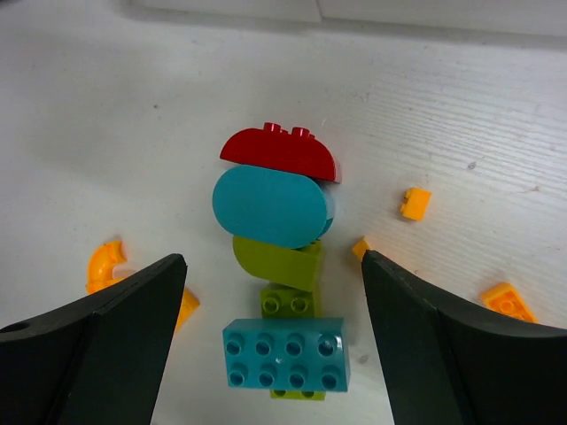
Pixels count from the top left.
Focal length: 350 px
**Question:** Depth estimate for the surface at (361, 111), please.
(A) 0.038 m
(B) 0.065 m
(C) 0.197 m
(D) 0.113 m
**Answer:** (C) 0.197 m

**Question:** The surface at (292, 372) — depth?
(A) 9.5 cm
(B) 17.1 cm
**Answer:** (B) 17.1 cm

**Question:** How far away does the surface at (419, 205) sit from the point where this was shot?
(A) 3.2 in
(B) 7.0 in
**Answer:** (B) 7.0 in

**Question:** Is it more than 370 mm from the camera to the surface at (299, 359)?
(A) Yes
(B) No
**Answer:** (B) No

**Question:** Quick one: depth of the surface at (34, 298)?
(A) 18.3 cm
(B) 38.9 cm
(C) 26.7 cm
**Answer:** (C) 26.7 cm

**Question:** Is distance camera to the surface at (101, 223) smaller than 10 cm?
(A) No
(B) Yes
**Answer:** (A) No

